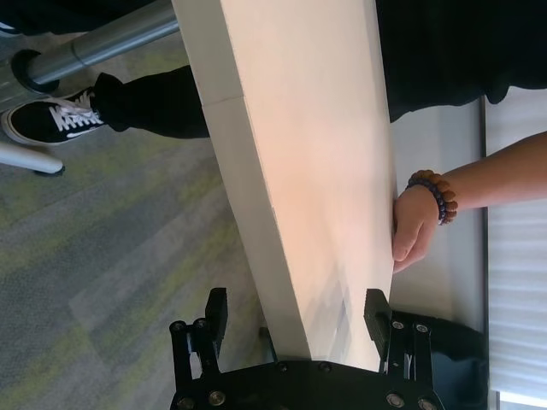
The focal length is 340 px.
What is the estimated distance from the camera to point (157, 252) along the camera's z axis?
1.103m

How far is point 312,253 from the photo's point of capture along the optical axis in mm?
141

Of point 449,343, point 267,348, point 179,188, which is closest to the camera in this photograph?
point 179,188

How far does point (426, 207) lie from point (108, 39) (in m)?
0.382

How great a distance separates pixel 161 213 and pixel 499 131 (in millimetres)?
1154

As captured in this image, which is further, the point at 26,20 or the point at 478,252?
the point at 478,252

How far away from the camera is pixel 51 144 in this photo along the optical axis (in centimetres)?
81.9

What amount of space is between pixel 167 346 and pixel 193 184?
57.7 centimetres

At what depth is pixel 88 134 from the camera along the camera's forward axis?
2.985 ft

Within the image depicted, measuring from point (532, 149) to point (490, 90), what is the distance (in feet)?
0.532

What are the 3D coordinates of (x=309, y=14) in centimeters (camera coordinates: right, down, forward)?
(1.8, -9.3, 16.3)

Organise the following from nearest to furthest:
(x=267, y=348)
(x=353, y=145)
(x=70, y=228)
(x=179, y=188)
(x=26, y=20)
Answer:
1. (x=353, y=145)
2. (x=26, y=20)
3. (x=70, y=228)
4. (x=179, y=188)
5. (x=267, y=348)

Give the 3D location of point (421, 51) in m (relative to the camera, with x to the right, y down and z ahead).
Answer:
(0.215, -0.225, 0.484)

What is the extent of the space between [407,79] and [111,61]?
0.867 m

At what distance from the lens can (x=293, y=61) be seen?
137mm

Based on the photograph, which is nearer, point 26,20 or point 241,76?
point 241,76

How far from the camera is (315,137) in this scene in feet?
0.509

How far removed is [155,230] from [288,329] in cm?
104.4

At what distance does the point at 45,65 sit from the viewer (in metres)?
0.365

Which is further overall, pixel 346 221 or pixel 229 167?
pixel 346 221

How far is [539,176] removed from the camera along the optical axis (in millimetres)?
374

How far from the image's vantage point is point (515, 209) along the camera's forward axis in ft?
3.945

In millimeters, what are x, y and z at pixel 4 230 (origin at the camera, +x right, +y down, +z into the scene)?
(-579, 50, 718)
